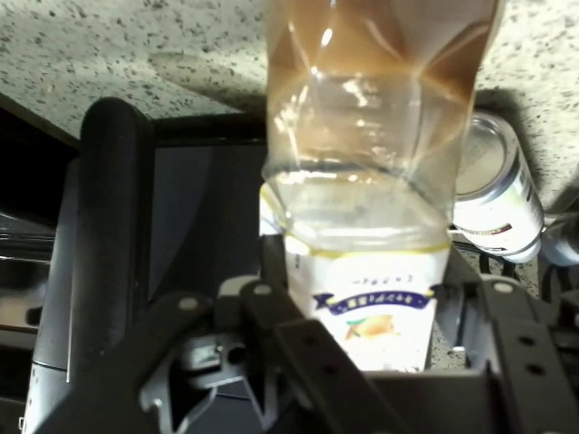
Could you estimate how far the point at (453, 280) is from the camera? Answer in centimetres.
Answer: About 14.2cm.
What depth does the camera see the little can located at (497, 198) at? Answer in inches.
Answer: Roughly 9.8in.
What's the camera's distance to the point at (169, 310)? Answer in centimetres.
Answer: I'd estimate 11.2cm.
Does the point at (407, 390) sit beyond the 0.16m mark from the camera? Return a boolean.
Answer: false
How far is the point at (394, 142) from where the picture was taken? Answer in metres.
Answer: Looks like 0.144m.
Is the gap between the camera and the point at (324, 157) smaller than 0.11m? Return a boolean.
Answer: false
